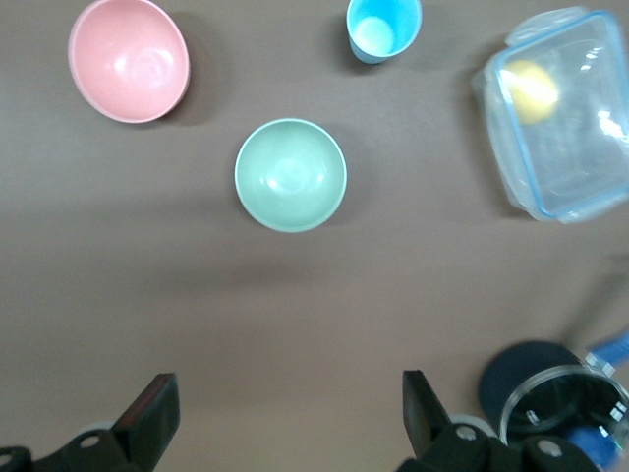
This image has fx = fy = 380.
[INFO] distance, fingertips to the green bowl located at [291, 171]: 37.0 centimetres
